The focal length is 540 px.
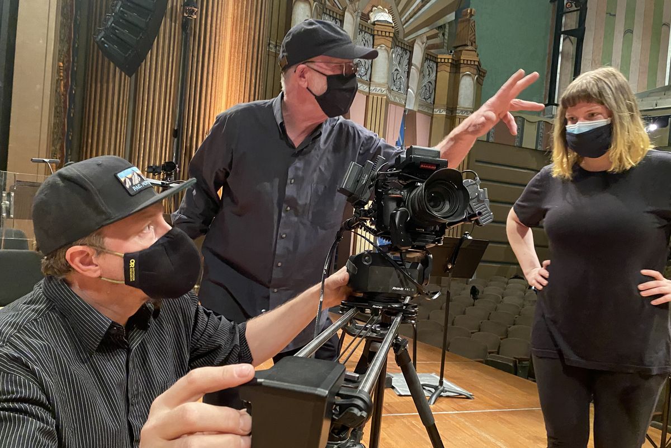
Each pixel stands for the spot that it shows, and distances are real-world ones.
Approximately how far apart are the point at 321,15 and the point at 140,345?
7803 mm

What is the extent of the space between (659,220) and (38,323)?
1550 millimetres

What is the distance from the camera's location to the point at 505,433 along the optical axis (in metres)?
3.10

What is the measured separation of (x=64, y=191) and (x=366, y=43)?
340 inches

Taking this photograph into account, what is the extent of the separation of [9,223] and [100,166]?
12.0 ft

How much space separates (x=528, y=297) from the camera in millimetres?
6922

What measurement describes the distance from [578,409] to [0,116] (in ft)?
18.3

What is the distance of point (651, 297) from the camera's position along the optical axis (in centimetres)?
151

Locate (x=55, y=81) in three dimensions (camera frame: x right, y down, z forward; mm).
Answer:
(-2833, -1438, 5473)

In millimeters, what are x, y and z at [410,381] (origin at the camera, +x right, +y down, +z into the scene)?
(162, 342, 1176)

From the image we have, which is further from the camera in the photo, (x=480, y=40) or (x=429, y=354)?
(x=480, y=40)

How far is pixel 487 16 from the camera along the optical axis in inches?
452

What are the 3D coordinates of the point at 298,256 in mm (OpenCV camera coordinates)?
(-111, 96, 1620)

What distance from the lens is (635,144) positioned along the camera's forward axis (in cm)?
157

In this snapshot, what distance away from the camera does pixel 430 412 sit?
1.22 meters

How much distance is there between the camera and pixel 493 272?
37.3ft

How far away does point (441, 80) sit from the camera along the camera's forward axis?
10.6 m

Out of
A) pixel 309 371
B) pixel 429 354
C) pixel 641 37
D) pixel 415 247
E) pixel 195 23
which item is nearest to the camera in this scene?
pixel 309 371

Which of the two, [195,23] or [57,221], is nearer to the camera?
[57,221]

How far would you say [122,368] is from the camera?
102 centimetres

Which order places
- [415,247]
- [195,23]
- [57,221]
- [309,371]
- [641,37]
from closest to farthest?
[309,371]
[57,221]
[415,247]
[195,23]
[641,37]

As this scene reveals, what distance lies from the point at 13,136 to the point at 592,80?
5.33 metres

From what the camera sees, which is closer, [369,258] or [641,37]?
[369,258]
